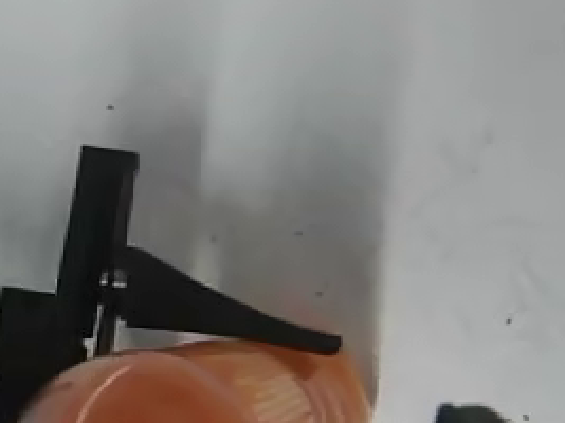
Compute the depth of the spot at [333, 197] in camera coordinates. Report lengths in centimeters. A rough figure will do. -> roughly 40cm
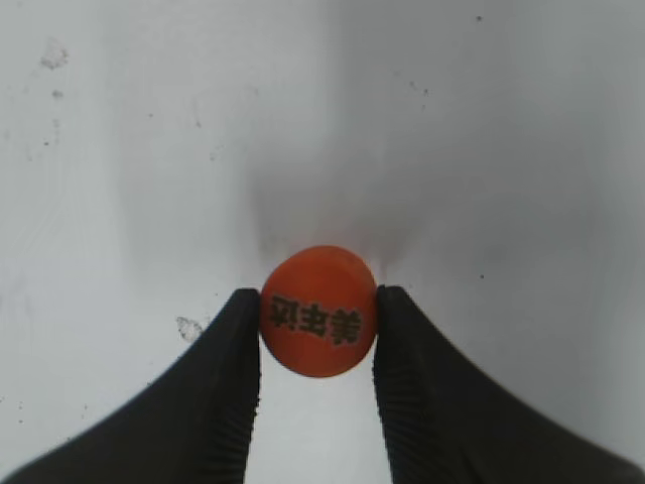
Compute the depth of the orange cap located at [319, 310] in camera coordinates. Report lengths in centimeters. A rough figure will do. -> roughly 11cm
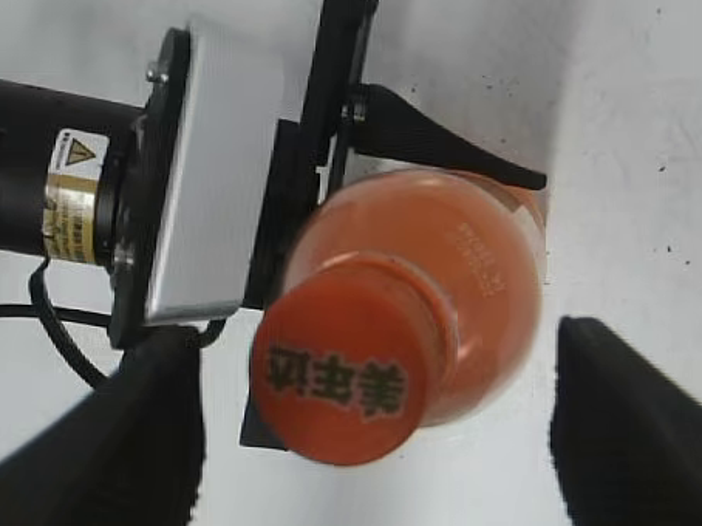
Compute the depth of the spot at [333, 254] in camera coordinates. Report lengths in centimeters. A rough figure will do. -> roughly 15cm
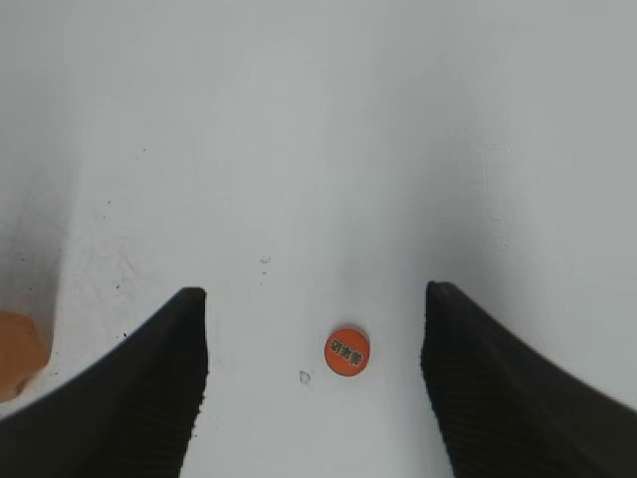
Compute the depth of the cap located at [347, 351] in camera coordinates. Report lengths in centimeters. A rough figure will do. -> roughly 30cm
